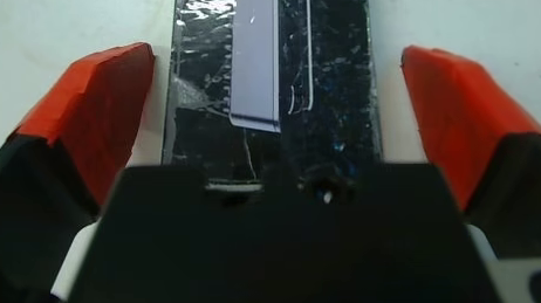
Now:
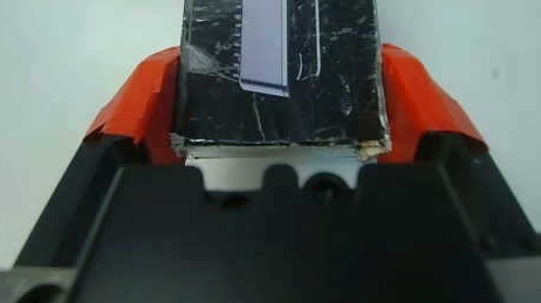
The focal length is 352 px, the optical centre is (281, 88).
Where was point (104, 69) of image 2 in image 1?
out of view
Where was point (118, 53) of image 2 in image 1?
out of view
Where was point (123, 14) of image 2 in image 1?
out of view
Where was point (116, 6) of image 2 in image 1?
out of view
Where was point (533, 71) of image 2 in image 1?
out of view
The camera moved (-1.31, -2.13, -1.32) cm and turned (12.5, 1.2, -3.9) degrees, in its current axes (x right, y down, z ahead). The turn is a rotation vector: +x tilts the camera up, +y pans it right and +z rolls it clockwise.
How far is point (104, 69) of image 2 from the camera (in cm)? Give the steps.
Same point in image 1: out of view, so can't triangulate
Depth by eye ~ 14.8 cm
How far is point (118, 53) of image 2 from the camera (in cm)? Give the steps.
Same point in image 1: out of view, so can't triangulate
Depth by eye ~ 15.2 cm
